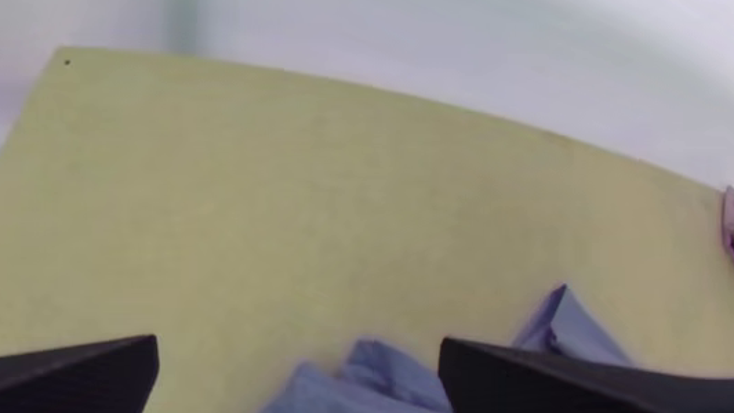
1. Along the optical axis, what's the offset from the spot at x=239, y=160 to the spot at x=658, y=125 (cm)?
Roughly 23.2cm.
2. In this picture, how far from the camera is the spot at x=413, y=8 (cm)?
Roughly 51.5cm.
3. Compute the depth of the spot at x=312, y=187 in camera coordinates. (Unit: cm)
Roughly 42.3cm.
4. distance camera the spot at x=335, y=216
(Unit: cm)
Roughly 41.4cm.
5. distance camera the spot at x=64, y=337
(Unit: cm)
Roughly 29.5cm.
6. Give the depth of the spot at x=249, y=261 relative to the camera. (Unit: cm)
Roughly 37.0cm.
